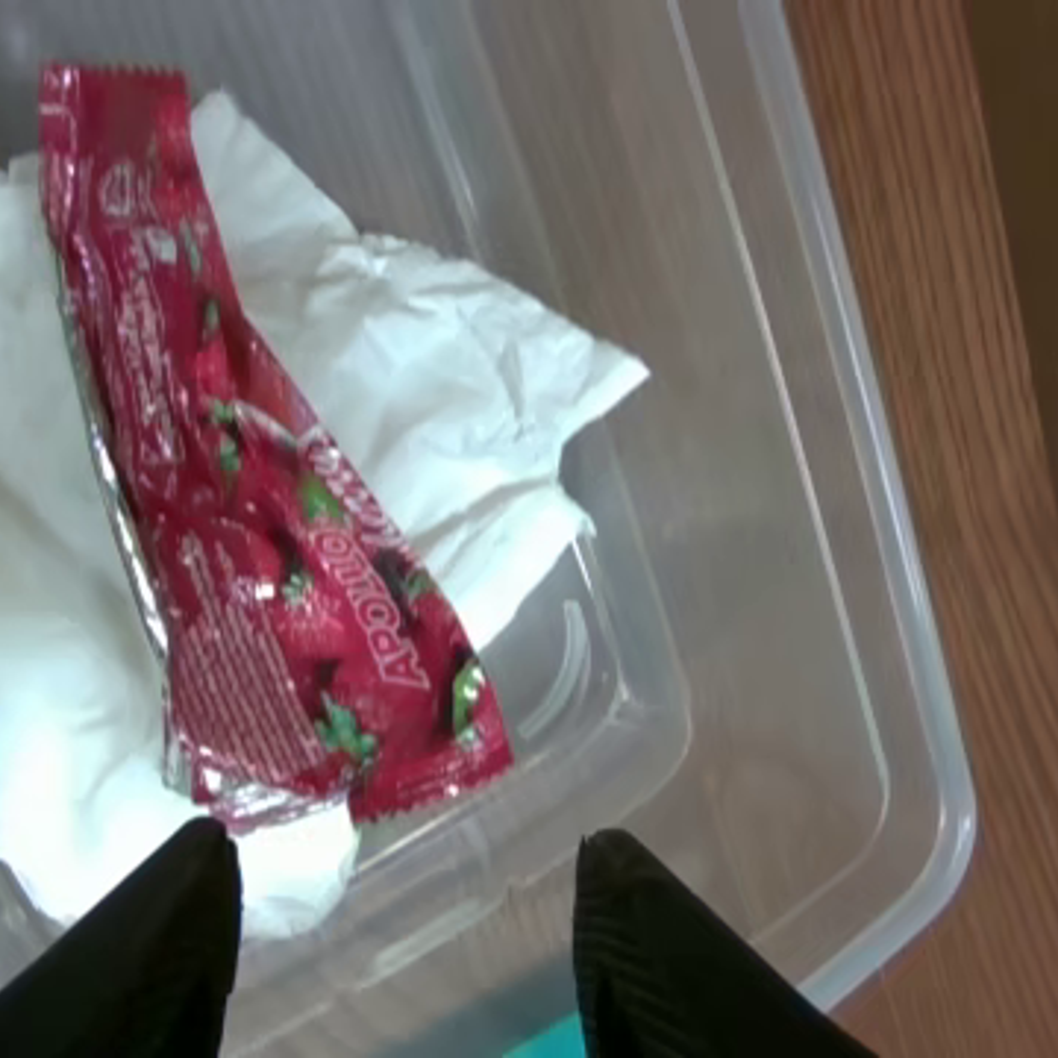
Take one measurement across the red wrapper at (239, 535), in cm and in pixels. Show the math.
Actual size: about 12.5 cm
Opposite edges: (41, 138), (380, 816)
Apparent size = sqrt((380 - 41)^2 + (816 - 138)^2) = 758 px
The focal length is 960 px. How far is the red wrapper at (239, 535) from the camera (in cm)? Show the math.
Depth = focal length * actual size / apparent size = 960 * 12.5 / 758 = 15.8 cm
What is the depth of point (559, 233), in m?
0.234
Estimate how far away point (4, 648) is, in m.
0.181
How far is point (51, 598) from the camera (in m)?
0.181
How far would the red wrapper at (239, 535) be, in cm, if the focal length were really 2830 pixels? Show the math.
Depth = focal length * actual size / apparent size = 2830 * 12.5 / 758 = 46.7 cm
